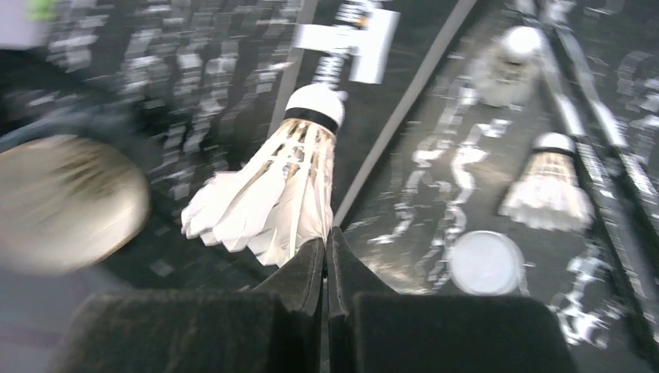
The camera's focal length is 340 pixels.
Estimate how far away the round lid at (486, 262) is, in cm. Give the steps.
Physical size ≈ 7.0 cm
Edge pixels: (448, 262), (523, 262)
Apparent size = 523 - 448 = 75 px
Distance from the camera = focal length * physical size / apparent size = 340 * 7.0 / 75 = 31.7 cm
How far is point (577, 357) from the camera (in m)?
0.309
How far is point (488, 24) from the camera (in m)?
0.345
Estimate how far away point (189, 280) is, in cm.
45.1
